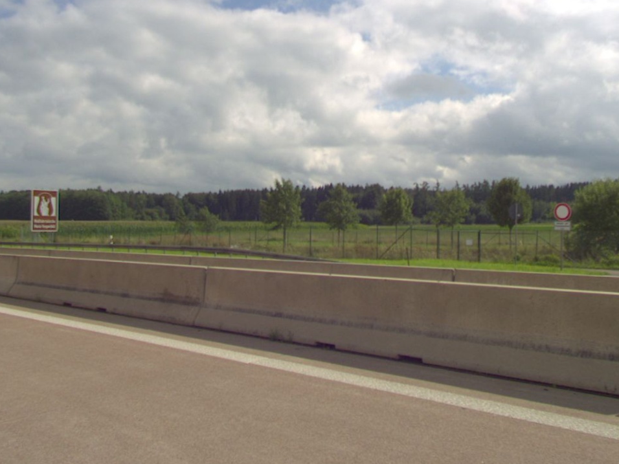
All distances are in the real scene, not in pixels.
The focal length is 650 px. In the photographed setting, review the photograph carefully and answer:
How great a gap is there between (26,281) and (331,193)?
6233cm

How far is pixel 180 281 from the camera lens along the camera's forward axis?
9.48 metres

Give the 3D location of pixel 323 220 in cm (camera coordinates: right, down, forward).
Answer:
(159, -132, 7367)

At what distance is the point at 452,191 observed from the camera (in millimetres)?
69081

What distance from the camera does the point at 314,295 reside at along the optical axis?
7.74m

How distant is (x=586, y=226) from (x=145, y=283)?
61.1 meters

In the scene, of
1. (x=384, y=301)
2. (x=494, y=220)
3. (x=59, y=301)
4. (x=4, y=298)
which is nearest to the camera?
(x=384, y=301)

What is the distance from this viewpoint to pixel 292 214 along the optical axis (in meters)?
74.5

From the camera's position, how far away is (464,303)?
6.45 meters

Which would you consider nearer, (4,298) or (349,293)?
(349,293)

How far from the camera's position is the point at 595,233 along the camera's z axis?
202 feet

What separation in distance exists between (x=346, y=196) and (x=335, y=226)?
353 cm

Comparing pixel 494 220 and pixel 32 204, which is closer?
pixel 32 204

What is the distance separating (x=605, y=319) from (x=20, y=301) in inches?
420

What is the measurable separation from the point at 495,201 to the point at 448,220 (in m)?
5.22

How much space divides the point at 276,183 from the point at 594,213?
3337 cm

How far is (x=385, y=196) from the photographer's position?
72547mm

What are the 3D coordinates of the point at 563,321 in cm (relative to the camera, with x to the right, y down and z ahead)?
(227, 78, 578)

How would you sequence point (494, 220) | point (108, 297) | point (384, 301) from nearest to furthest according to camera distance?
1. point (384, 301)
2. point (108, 297)
3. point (494, 220)

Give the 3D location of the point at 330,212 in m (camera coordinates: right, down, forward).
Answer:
(2.37, -2.16, 71.90)

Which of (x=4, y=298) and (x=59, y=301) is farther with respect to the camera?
(x=4, y=298)

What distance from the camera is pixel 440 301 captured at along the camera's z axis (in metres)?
6.58

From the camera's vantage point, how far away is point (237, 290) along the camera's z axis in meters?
8.64
